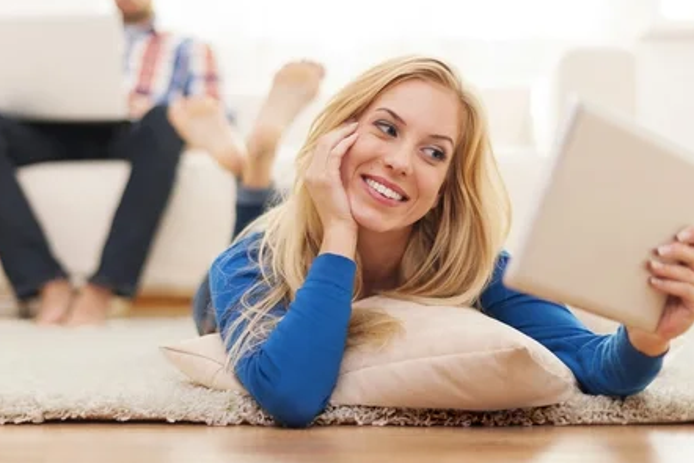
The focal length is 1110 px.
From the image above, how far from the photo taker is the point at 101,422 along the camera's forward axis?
1.32 m

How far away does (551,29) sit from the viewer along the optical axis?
375cm

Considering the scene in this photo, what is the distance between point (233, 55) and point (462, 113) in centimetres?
228

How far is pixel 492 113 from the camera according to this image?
313cm

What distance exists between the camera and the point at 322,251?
1309mm

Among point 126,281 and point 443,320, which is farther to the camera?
point 126,281

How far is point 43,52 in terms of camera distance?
2.60m

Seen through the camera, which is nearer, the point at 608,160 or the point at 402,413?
the point at 608,160

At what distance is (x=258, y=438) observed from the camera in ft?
3.95

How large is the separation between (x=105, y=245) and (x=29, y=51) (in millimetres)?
492

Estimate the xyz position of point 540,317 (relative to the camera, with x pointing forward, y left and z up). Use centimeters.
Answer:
(145, -25, -11)

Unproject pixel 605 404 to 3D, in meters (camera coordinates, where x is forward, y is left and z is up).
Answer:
(1.32, -0.31, -0.20)

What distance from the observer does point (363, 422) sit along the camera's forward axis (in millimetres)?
1283

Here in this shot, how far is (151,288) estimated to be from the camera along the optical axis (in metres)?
2.82

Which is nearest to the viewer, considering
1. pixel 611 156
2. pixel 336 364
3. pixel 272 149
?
pixel 611 156

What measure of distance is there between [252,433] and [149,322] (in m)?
1.43

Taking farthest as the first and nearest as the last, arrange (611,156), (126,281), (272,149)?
(126,281)
(272,149)
(611,156)

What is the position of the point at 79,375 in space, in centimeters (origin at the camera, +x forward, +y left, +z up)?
(161, 39, -21)

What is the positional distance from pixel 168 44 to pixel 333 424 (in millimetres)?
1929

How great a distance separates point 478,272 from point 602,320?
37 cm

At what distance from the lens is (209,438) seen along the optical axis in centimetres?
120

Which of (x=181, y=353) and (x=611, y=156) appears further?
(x=181, y=353)

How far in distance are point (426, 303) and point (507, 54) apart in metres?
2.39
